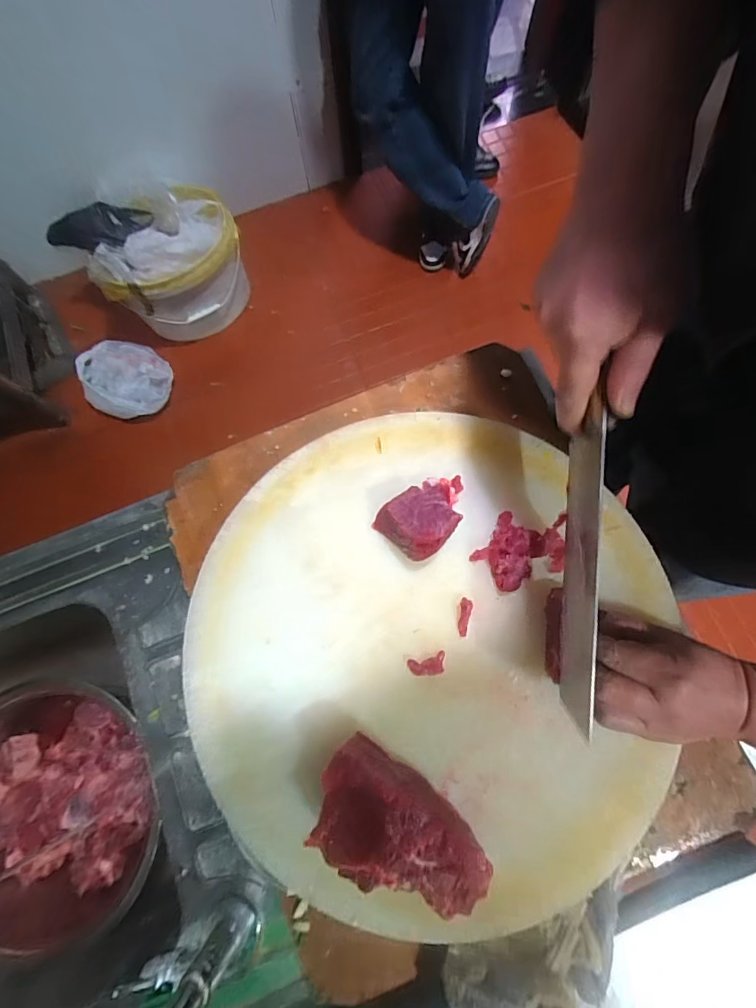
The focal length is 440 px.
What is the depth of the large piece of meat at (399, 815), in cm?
31.5
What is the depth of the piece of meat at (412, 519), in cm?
38.1
